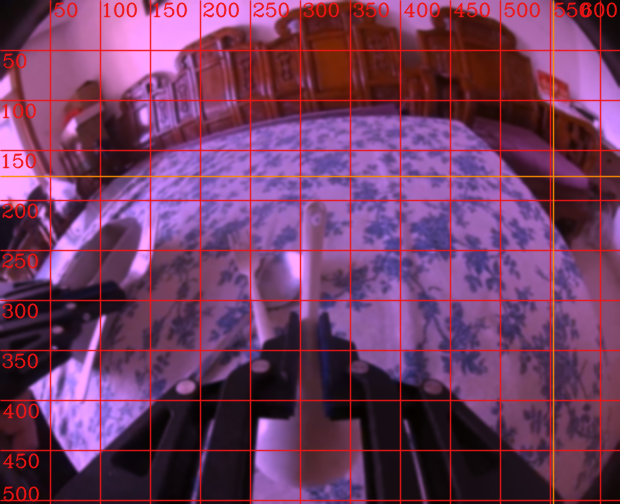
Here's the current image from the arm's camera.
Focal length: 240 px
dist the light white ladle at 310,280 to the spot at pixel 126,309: 239 millimeters
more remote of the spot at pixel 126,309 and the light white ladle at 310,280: The spot at pixel 126,309
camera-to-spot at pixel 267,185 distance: 331 millimeters
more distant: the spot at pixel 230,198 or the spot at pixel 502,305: The spot at pixel 230,198
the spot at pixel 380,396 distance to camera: 63 millimeters
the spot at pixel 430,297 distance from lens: 170 millimeters
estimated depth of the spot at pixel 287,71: 941 millimeters
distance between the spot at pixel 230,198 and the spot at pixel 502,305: 357 millimeters
